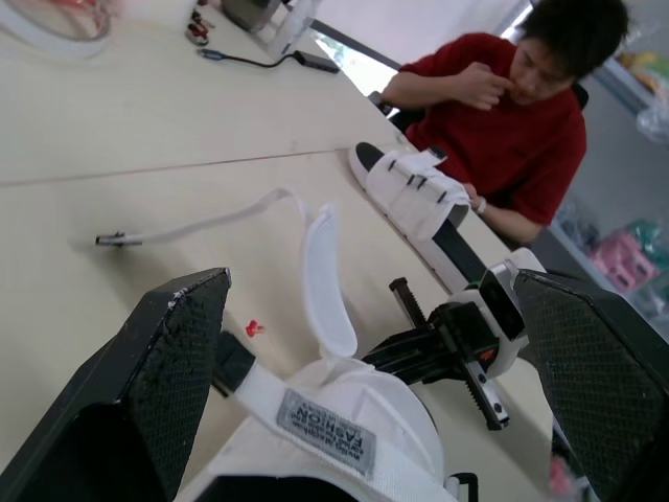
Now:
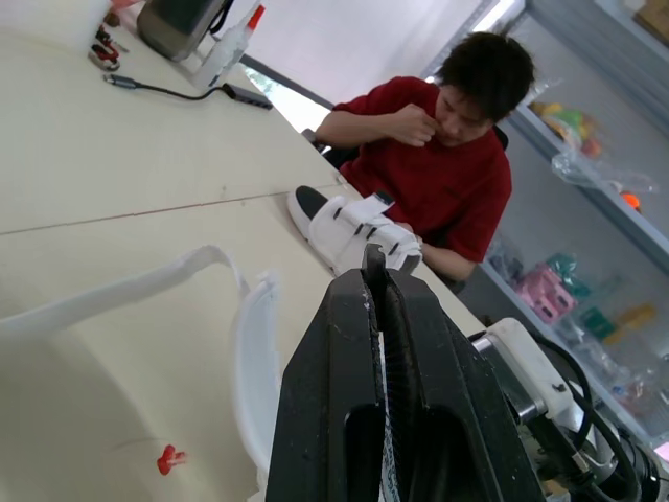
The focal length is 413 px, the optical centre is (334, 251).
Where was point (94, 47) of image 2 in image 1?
[190, 26]
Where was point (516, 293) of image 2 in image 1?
[589, 259]
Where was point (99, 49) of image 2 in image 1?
[193, 28]
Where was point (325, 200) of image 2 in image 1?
[382, 154]
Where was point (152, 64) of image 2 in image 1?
[233, 37]
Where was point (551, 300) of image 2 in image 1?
[628, 268]
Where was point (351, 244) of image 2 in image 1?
[403, 193]
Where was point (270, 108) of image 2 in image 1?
[336, 72]
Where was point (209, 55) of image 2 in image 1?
[282, 25]
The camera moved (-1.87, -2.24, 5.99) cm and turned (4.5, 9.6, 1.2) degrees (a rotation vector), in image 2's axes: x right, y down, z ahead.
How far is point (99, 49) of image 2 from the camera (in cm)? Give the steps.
Match in image 1: (193, 28)
Lens distortion: small
Corrected for the turn = (193, 28) rotated by (-4.5, -9.6, -1.2) degrees = (113, 57)
Shift in x = 113 − 99 = 14 px
Pixels from centre = 113 − 334 = -221 px
Depth = (focal length × move right − pixels from centre × move ahead) ÷ shift = (413 × (-1.87) − (-221) × 5.99) ÷ 14 = (-772.31 − (-1323.79)) ÷ 14 = 551.48 ÷ 14 = 39.4 cm
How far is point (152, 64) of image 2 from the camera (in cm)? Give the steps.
Match in image 1: (233, 37)
Lens distortion: small
Corrected for the turn = (233, 37) rotated by (-4.5, -9.6, -1.2) degrees = (157, 69)
Shift in x = 157 − 152 = 5 px, too small to triangulate
Depth ≈ 48.0 cm
